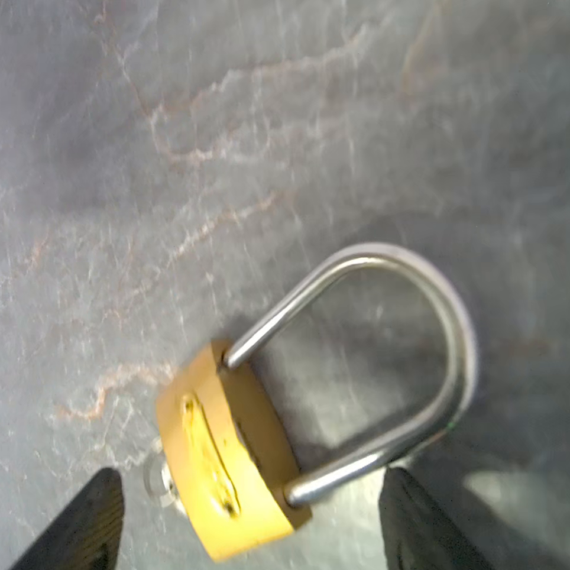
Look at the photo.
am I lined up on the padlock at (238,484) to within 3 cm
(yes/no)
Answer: yes
